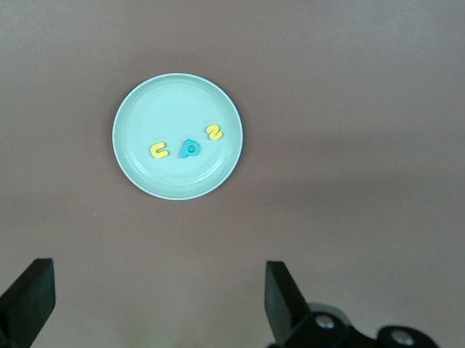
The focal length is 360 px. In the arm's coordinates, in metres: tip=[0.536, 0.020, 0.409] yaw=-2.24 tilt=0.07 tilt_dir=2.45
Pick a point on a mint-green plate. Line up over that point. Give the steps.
Mint-green plate: pixel (177, 99)
Where the gripper would land: (177, 128)
Error right in the picture ≈ 0.001 m
Error up in the picture ≈ 0.045 m
Picture right, in the arm's axes = (cos(yaw), sin(yaw)) = (cos(-2.24), sin(-2.24)) = (-0.620, -0.784)
Picture up, in the arm's axes = (-sin(yaw), cos(yaw)) = (0.784, -0.620)
Move = error right × picture right + error up × picture up = 0.001 × (-0.620, -0.784) + 0.045 × (0.784, -0.620) = (0.035, -0.029) m
Target = tip + move = (0.536, 0.020) + (0.035, -0.029) = (0.571, -0.009) m
Distance to move = √(0.035² + (-0.029)²) = 0.045 m
Already lined up (within 0.02 m)? 0.045 ≥ 0.02, so no
